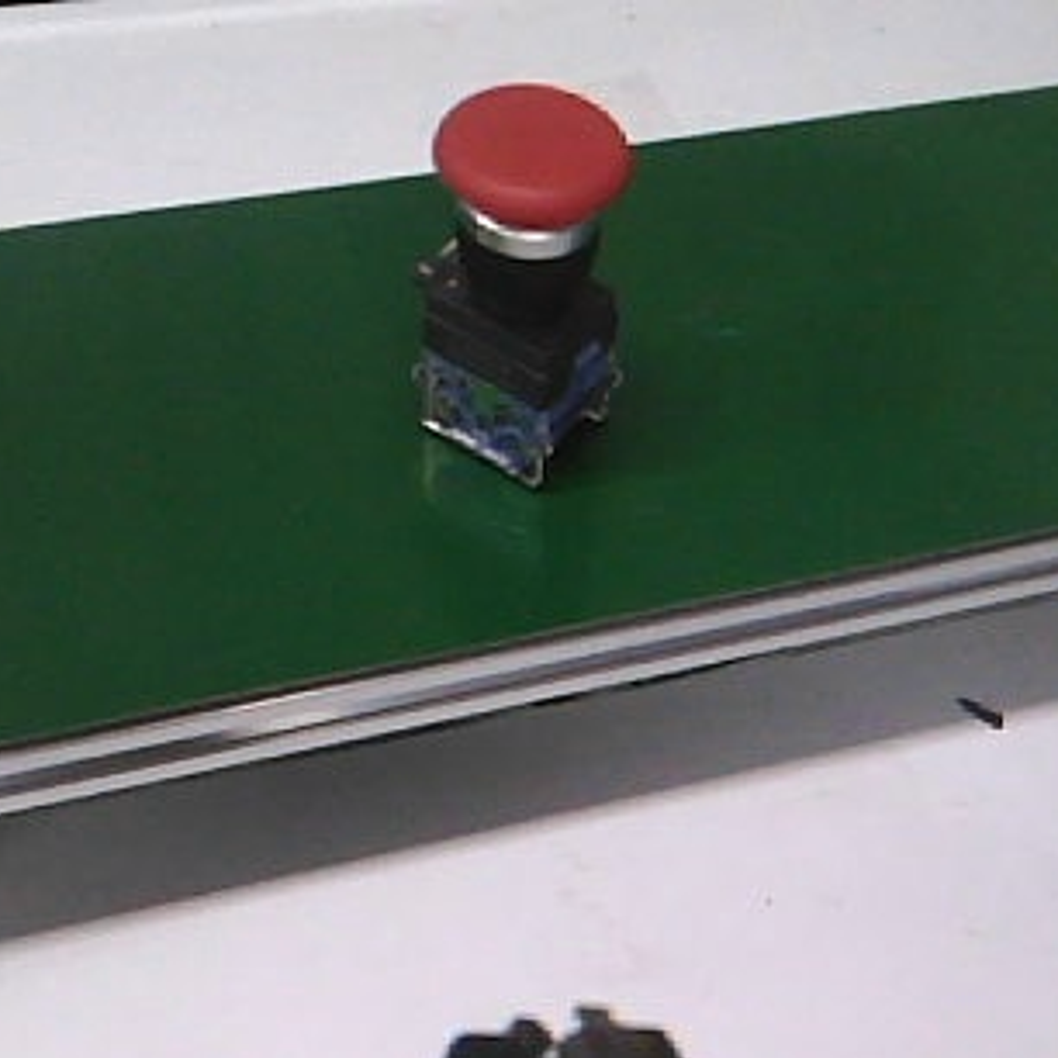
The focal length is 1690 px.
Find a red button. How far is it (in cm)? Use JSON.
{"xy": [534, 157], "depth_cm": 31.4}
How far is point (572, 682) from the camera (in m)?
0.363
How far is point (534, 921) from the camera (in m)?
0.391
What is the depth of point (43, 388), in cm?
37.9
